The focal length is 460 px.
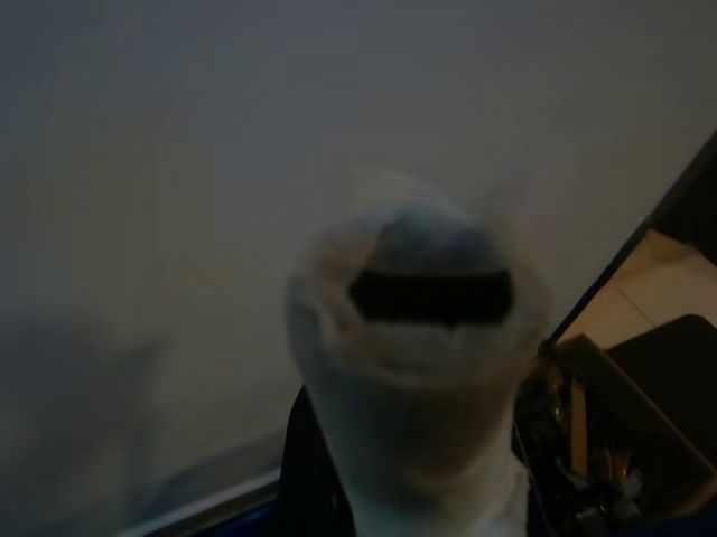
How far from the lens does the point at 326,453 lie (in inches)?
2.90

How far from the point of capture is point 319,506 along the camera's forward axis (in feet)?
0.219

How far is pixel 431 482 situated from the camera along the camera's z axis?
0.068 m
